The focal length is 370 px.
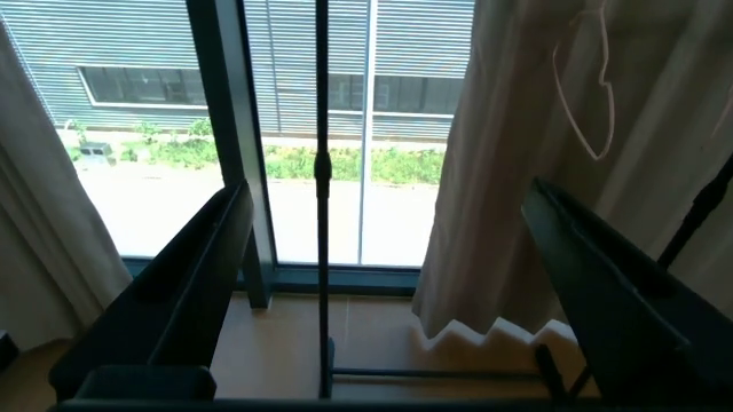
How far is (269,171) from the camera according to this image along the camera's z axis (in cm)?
125.8

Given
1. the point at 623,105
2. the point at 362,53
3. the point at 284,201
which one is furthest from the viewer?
the point at 284,201

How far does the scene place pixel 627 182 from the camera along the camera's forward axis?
0.918m

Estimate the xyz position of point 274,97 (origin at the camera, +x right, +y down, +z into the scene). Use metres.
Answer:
(-0.264, -0.324, 1.094)

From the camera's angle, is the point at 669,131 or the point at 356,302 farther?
the point at 356,302

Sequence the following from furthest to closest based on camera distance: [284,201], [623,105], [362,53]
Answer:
[284,201] > [362,53] > [623,105]

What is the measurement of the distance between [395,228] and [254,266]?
1.721 feet

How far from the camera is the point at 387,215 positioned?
4.464 feet

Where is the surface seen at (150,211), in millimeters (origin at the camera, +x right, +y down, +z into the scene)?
(-769, 12, 1334)

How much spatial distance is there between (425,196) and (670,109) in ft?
2.283

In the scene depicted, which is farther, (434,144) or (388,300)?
(388,300)

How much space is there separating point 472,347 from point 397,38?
1.069m

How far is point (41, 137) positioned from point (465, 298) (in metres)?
1.315

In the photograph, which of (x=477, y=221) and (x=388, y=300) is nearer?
(x=477, y=221)

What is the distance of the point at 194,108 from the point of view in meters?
1.079

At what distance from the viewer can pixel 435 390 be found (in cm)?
121.6

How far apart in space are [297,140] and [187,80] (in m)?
0.348

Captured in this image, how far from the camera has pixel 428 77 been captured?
40.77 inches

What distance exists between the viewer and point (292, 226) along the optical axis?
1.404 metres

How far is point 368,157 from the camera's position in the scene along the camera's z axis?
1208 mm

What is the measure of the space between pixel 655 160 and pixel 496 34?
534 mm

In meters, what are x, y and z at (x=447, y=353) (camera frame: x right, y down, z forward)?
(0.298, 0.519, 1.323)

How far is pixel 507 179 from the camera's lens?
958 mm
